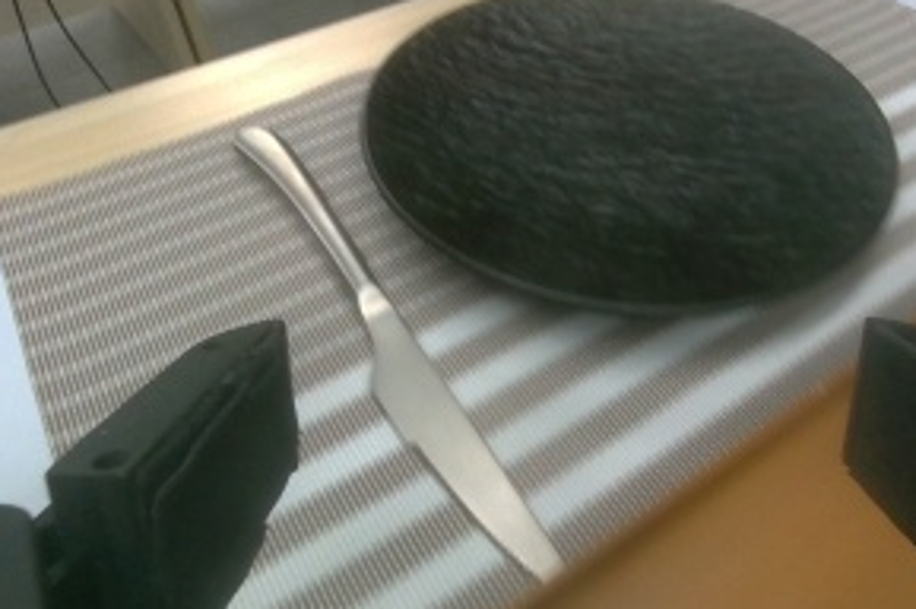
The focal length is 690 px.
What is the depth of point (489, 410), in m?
0.21
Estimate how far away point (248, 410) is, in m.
0.08
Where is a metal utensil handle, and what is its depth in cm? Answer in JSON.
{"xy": [258, 144], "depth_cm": 28.2}
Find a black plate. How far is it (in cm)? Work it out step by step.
Pixel: (629, 144)
Edges: (369, 150), (892, 150)
Size in pixels = 892 - 369 = 523 px
Physical size ~ 19.9 cm
Depth = focal length * physical size / size in pixels = 690 * 19.9 / 523 = 26.3 cm
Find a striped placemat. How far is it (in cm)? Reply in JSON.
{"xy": [160, 252], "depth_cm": 25.4}
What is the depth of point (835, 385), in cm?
20.8
